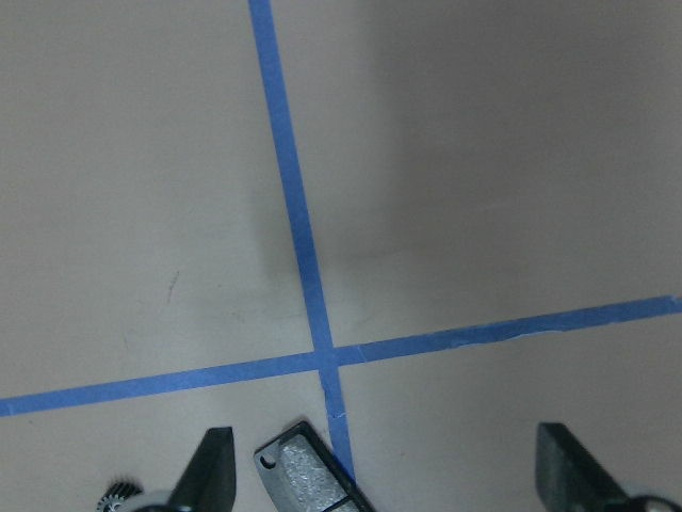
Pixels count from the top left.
**Tell me whether the small dark toothed bearing gear sits left of the fingers. Answer in JSON.**
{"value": true}

**how far is the small dark toothed bearing gear in front of gripper along the direction its pointing
Give it in mm. No need to be exact. Answer in JSON.**
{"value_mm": 93}

**Seen from my wrist camera, is the small dark toothed bearing gear above or below my line, and how far, in mm? No need to be exact. Answer in JSON. Count down as positive.**
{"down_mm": 78}

